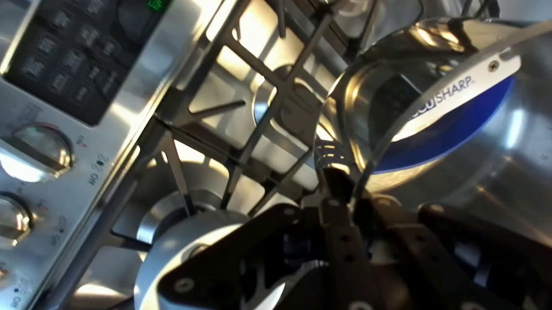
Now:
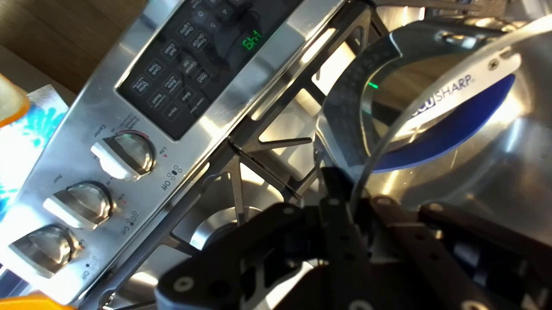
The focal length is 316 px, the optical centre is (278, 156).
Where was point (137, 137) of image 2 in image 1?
[44, 130]
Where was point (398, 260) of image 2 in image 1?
on the gripper
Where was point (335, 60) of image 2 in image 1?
[253, 14]
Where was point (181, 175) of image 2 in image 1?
[108, 164]
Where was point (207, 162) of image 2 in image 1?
[136, 146]
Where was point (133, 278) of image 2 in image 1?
[77, 293]
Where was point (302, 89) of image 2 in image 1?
[223, 48]
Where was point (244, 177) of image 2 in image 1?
[182, 156]
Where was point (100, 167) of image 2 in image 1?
[4, 173]
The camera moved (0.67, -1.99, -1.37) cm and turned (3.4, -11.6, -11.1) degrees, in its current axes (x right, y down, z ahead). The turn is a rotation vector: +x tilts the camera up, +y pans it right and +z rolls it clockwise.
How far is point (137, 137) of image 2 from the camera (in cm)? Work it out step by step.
In image 1: (44, 130)
Lens distortion: small
Without the rotation = (44, 130) rotated by (-3.4, 11.6, 11.1) degrees = (138, 117)
Parallax in y = 117 - 137 = -20 px
Pixels from centre = 117 - 156 = -39 px
Depth = (focal length · move down - pixels from centre · move ahead) / parallax = (316 · (-1.99) - (-39) · (-1.37)) / (-20) = (-628.84 - 53.43) / (-20) = -682.27 / (-20) = 34.1 cm
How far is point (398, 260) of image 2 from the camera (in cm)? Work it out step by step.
In image 1: it moves with the camera, so can't triangulate
Depth ≈ 9.4 cm
